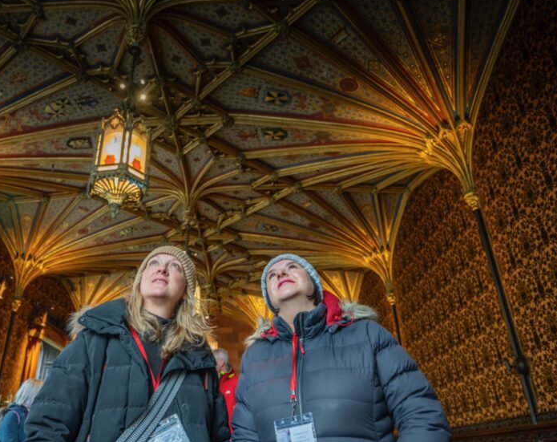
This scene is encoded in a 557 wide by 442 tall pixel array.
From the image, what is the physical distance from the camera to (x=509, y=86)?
24.9ft

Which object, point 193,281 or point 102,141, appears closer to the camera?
point 193,281

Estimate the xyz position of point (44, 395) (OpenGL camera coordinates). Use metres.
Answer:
(-0.84, -0.63, -1.66)

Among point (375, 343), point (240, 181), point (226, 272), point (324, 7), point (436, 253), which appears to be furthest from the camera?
point (226, 272)

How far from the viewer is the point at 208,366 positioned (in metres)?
2.01

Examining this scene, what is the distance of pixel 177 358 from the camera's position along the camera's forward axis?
191 centimetres

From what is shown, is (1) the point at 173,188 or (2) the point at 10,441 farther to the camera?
(1) the point at 173,188

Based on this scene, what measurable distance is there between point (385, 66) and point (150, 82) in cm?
463

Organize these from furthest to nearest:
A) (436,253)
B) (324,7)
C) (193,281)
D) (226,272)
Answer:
(226,272) > (436,253) > (324,7) > (193,281)

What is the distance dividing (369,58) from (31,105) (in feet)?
22.2

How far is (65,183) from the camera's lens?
493 inches

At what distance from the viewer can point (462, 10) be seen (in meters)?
7.75

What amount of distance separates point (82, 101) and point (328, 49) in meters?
5.12

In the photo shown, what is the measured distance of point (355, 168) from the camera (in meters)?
11.8

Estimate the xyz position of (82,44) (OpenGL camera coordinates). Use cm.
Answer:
(-356, 321, -839)

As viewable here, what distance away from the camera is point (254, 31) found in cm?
825

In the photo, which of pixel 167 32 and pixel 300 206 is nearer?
pixel 167 32

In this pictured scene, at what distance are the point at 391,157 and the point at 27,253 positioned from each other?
11.3 meters

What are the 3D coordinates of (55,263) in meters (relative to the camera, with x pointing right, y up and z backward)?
(-7.39, -1.41, -15.29)

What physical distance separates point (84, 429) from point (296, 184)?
11145 millimetres

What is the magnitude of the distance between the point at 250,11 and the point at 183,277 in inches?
270

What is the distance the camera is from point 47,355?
1699cm

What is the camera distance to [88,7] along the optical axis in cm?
757
